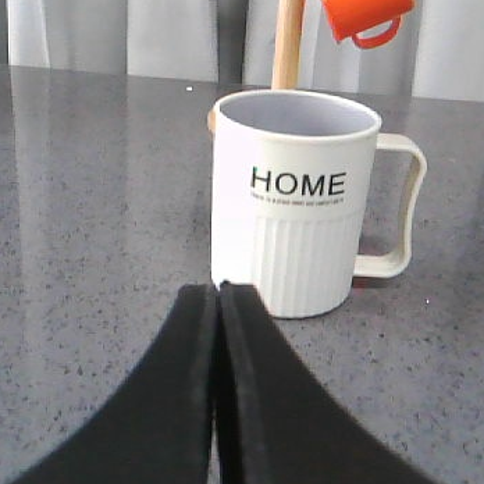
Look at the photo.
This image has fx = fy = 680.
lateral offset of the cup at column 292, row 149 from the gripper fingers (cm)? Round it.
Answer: 3 cm right to line up with the cup at column 292, row 149.
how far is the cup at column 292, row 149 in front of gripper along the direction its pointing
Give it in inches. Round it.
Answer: About 8 in, forward only.
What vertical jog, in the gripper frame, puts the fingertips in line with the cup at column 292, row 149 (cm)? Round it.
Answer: The gripper's vertical error to the cup at column 292, row 149, expressed in its own frame, is 3 cm down.
